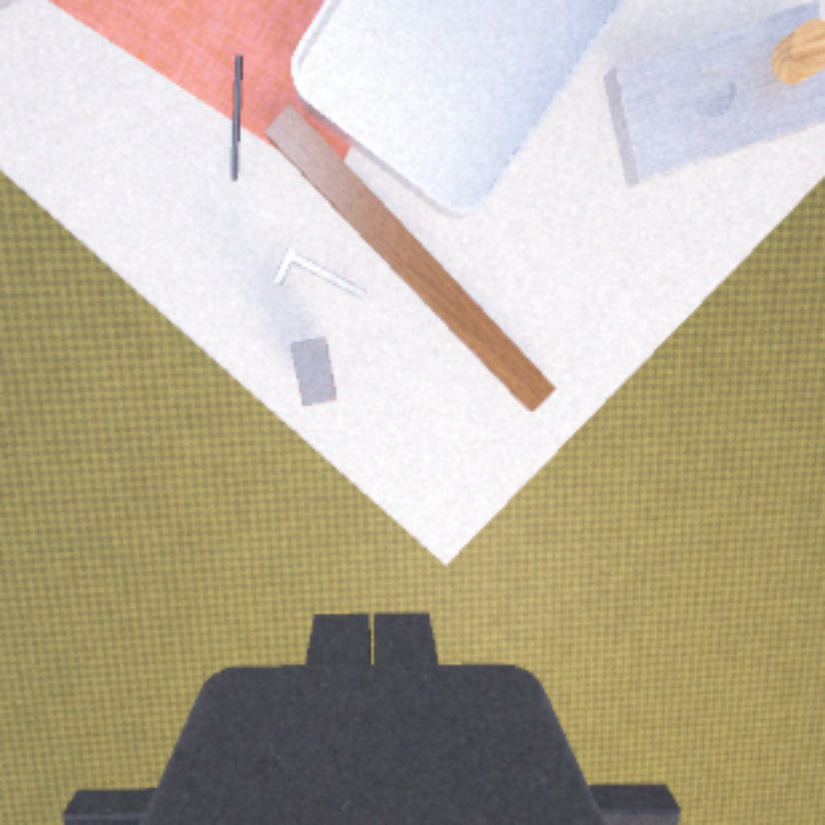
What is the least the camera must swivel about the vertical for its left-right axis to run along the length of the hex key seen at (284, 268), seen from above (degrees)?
28
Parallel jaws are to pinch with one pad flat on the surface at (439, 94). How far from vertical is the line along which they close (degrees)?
0
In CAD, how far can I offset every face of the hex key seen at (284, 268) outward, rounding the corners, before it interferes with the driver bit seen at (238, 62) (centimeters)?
4.8
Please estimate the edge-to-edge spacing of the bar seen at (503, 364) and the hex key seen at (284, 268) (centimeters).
2.0
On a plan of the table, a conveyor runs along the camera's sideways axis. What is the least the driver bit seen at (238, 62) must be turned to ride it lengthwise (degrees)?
84
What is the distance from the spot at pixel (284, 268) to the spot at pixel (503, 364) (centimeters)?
14.9
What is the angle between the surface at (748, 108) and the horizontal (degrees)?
1
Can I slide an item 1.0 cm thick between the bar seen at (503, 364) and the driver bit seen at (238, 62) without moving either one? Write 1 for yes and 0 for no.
1
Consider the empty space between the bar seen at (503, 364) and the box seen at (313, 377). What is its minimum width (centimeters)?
5.9
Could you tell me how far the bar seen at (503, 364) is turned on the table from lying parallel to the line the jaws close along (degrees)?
45
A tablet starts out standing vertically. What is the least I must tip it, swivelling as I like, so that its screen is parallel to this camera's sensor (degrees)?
81
